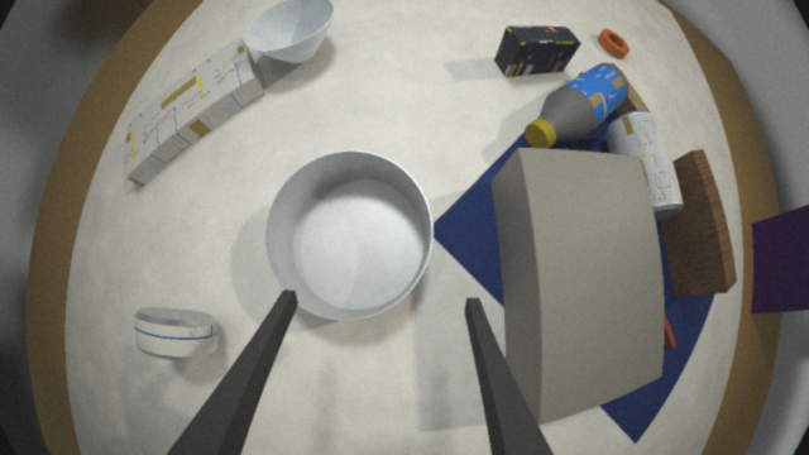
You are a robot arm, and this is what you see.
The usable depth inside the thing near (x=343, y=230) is 5 cm.
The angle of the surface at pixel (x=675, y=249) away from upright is 0°.
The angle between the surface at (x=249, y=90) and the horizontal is 90°.
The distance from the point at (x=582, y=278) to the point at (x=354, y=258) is 18 cm.
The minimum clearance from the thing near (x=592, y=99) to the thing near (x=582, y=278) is 2 cm.
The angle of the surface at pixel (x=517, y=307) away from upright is 0°.
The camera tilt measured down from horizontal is 78°.
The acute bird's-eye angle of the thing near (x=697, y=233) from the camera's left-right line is 78°.
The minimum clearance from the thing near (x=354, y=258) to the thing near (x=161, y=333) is 9 cm.
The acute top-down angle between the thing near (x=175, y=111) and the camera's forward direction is 61°.
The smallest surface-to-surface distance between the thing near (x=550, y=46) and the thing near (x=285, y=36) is 19 cm.
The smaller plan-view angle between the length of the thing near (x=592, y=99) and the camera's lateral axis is 36°.
